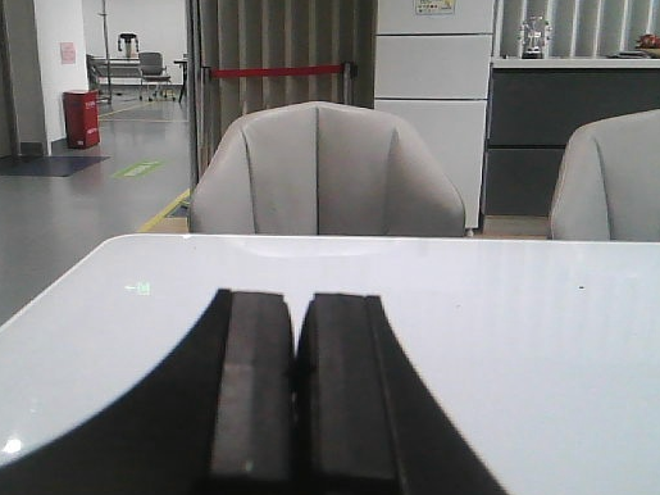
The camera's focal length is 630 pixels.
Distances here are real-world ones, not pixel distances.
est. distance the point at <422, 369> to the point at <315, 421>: 49.9 centimeters
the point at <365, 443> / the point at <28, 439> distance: 45.7 centimeters
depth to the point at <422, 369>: 56.7 centimeters
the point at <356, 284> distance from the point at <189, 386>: 67.7 centimeters
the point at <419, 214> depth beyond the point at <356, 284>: 37.4 centimeters
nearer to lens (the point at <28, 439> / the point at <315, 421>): the point at <315, 421>
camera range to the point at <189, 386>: 8.5 centimeters
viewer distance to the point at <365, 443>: 7.9 centimeters
